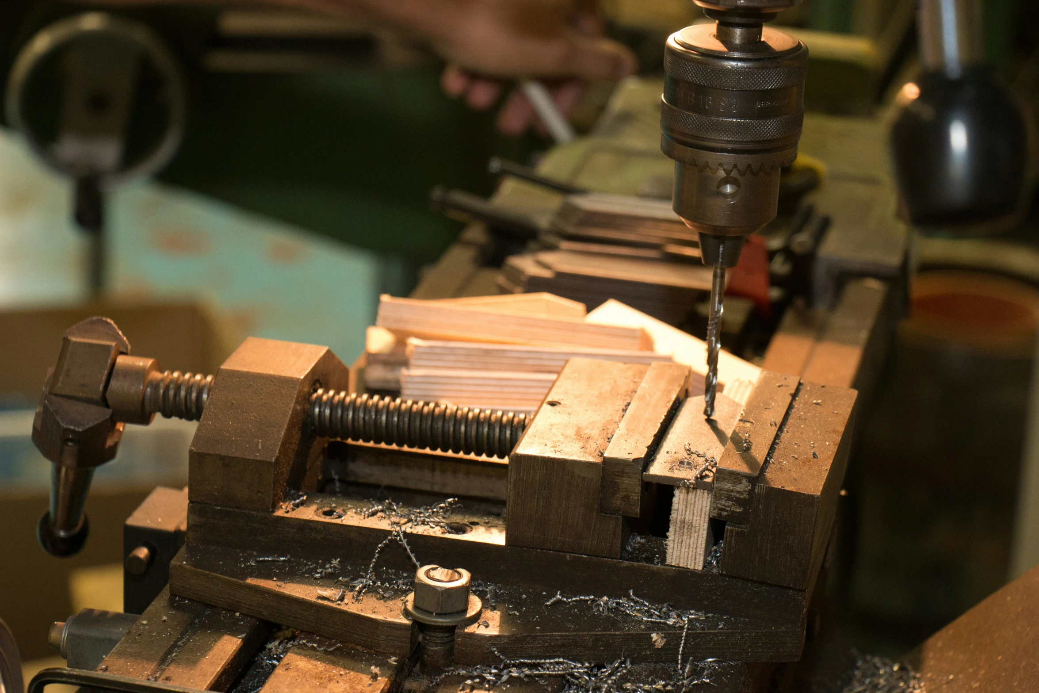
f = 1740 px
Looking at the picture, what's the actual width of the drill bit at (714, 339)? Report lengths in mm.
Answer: 4 mm.
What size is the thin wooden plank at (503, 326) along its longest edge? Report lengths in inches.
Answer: 4.5 in.
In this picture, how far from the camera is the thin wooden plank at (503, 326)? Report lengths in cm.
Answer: 72.7 cm.
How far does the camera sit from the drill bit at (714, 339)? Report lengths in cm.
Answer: 61.5 cm.
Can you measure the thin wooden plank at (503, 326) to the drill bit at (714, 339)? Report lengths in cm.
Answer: 13.5 cm.
